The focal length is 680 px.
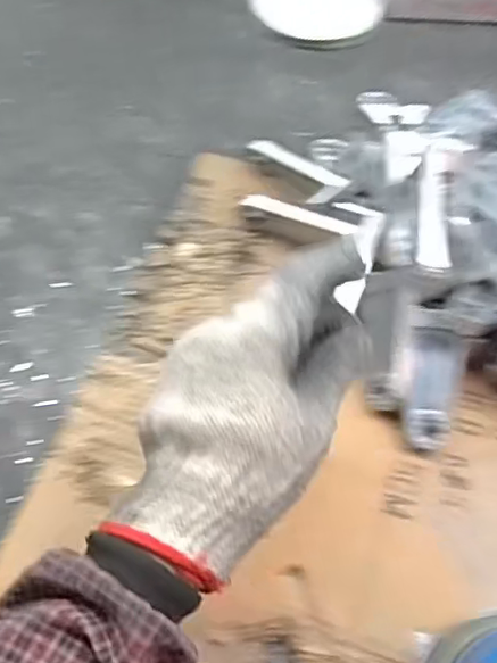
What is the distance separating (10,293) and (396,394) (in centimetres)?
28.6

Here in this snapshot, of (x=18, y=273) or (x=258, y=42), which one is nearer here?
(x=18, y=273)

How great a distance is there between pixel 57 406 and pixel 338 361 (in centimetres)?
21.1

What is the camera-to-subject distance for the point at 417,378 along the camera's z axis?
45.7 cm

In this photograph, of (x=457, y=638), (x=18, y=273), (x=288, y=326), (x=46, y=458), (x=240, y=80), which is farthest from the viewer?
(x=240, y=80)

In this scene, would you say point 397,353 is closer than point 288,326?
No

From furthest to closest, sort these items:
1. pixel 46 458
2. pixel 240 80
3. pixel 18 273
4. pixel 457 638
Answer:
pixel 240 80 → pixel 18 273 → pixel 46 458 → pixel 457 638

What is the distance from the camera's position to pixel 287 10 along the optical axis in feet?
2.240

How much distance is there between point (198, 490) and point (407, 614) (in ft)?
0.619

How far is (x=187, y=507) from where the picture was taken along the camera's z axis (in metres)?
0.286

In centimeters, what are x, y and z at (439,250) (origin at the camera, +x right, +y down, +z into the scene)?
(11.5, -4.7, 43.3)

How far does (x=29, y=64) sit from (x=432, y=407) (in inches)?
19.65

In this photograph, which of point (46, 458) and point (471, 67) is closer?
point (46, 458)

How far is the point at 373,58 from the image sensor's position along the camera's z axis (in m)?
0.677

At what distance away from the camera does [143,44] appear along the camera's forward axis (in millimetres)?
679

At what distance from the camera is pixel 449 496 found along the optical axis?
1.453ft

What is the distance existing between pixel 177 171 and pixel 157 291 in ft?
0.398

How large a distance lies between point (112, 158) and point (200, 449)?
36.2 cm

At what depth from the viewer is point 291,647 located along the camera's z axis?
0.384m

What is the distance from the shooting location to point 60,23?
69.0 cm

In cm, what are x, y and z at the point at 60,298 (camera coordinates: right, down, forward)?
(-14.0, -2.4, 49.9)

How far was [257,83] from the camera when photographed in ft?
2.102

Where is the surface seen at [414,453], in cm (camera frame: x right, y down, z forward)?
(10.9, 8.2, 45.8)
